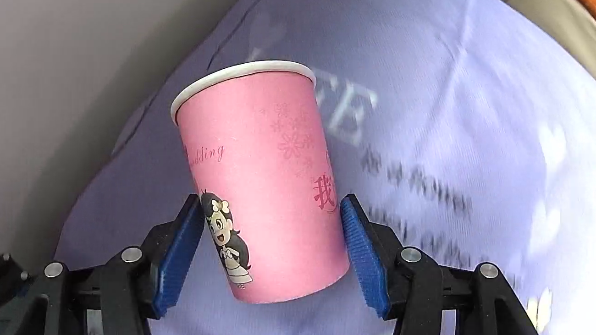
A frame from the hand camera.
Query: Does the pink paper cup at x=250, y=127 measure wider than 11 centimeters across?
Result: No
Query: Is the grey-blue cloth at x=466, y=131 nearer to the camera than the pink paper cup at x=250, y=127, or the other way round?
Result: pink paper cup
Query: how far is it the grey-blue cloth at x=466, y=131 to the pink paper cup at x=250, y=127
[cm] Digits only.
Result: 15.4
